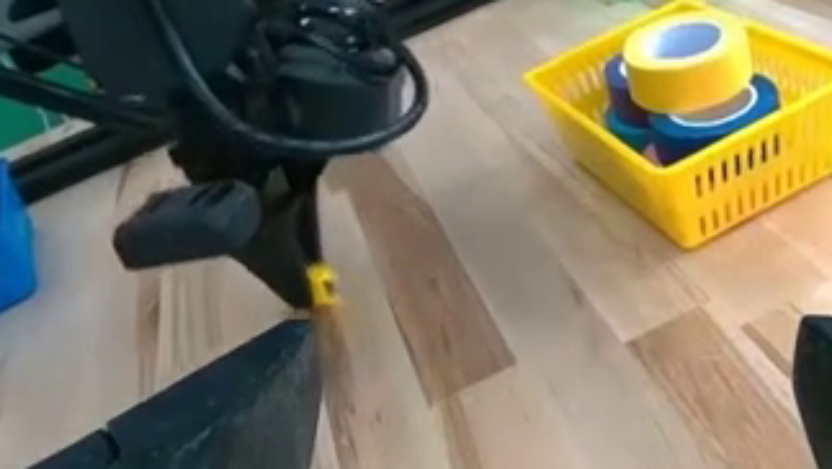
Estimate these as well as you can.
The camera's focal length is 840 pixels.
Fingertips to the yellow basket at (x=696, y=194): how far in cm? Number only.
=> 28
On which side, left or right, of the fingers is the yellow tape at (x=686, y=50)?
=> right
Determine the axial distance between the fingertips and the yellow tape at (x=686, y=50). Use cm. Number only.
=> 32
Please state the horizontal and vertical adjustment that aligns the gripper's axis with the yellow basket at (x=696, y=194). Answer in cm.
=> 8 right; 7 down
